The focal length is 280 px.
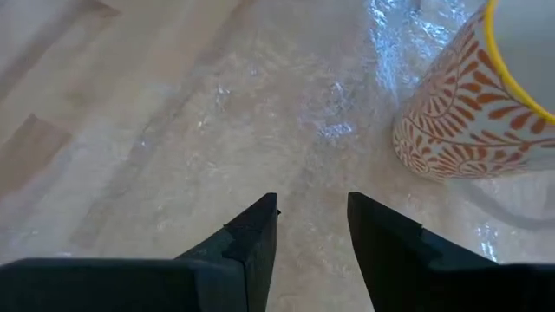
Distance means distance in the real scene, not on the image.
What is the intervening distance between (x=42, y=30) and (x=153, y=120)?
0.370 feet

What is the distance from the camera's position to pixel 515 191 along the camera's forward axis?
21.3 centimetres

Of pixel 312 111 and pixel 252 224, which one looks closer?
pixel 252 224

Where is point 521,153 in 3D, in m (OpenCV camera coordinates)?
(0.106, -0.002, 0.122)

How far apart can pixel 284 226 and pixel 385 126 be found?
0.110 meters

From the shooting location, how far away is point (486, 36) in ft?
0.372

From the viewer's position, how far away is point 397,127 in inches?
7.78

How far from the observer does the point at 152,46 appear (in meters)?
0.214

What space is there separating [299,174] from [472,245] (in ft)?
0.431

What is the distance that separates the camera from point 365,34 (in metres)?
0.243

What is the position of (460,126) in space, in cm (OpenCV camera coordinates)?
(8.8, -1.5, 13.5)

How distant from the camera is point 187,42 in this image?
0.219 m

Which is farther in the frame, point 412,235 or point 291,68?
point 291,68

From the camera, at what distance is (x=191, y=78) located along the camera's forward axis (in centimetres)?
20.9

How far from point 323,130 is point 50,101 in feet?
0.628

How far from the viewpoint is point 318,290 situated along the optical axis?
0.174m

